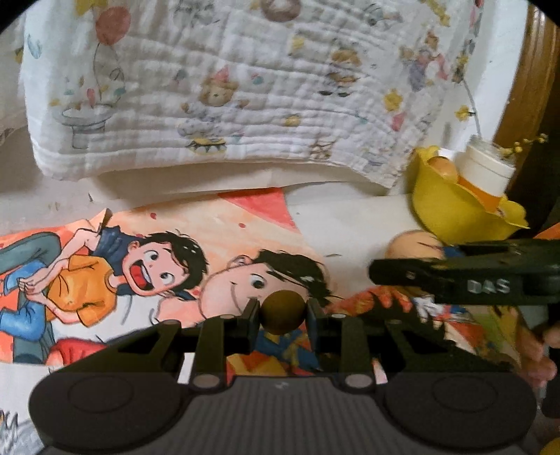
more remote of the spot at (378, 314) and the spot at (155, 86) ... The spot at (378, 314)
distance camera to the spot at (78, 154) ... 11.7 cm
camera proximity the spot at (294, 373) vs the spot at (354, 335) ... The spot at (354, 335)
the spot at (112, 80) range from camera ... 10.9 cm
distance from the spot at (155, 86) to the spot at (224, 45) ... 6.1 cm
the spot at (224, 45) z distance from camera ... 14.9 cm
